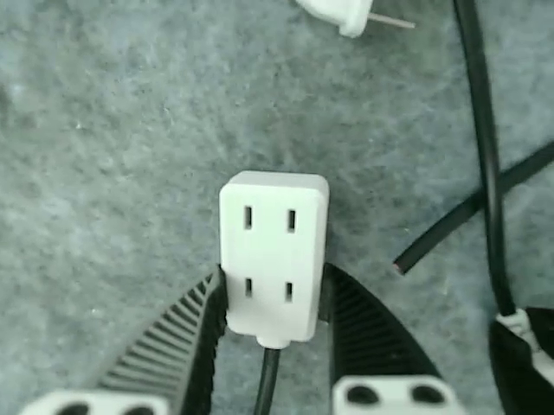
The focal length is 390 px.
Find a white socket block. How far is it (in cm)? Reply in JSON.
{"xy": [274, 251], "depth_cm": 10.9}
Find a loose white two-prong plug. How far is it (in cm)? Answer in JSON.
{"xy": [339, 13], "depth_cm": 10.3}
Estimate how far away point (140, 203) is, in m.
0.123
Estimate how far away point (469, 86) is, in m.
0.121
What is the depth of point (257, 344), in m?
0.140
